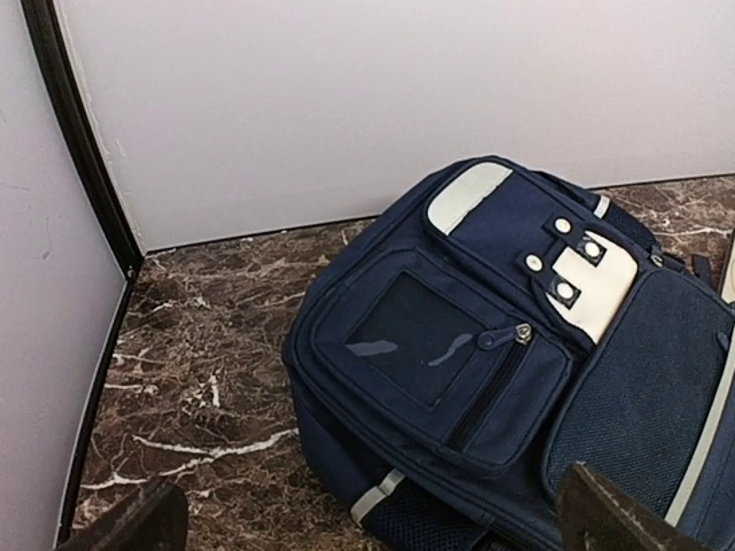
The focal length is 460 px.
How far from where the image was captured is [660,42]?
52.0 cm

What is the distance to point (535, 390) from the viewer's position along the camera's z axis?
28.8 cm

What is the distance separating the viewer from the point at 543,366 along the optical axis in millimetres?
298

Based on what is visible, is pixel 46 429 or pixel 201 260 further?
pixel 201 260

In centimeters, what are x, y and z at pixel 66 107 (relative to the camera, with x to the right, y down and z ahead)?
(-37.5, -20.5, 46.1)

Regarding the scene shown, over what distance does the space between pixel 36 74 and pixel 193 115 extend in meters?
0.214

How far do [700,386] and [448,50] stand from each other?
456 mm

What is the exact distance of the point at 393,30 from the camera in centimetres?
49.0

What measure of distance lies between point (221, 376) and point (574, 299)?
0.330 metres

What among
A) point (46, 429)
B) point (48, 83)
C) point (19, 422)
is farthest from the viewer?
point (48, 83)

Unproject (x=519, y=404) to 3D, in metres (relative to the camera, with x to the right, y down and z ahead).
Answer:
(0.100, 0.085, 0.284)

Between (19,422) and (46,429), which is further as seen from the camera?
(46,429)

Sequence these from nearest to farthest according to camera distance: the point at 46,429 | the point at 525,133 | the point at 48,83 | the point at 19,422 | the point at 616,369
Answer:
the point at 616,369 → the point at 19,422 → the point at 46,429 → the point at 48,83 → the point at 525,133

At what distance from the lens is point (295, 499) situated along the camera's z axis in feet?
1.089

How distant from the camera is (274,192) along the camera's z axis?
1.986 feet

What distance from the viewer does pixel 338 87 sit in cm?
52.8

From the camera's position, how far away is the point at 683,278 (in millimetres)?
340

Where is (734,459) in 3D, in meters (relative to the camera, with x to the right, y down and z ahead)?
(0.247, 0.126, 0.225)

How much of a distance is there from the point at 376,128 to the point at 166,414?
416 mm

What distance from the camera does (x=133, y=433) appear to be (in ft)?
1.256

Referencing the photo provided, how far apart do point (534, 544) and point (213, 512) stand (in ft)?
0.794

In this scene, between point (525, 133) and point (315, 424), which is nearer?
point (315, 424)

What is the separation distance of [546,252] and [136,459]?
40.3cm
